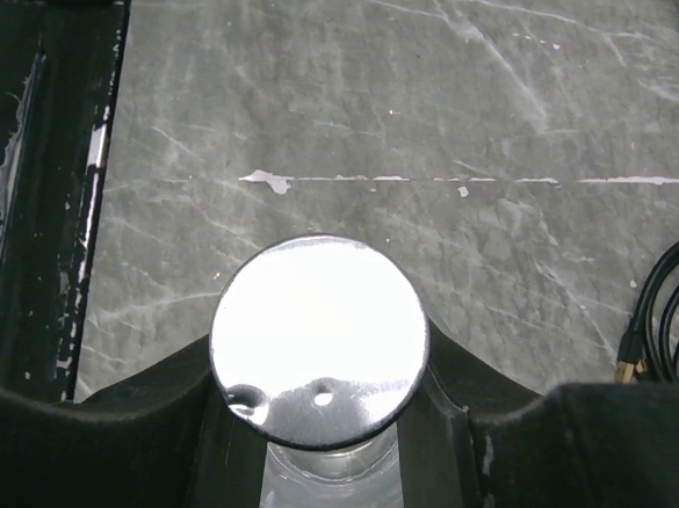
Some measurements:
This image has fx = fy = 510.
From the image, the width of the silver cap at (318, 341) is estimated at 3.3 cm.
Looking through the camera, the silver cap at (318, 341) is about 7.6 cm away.
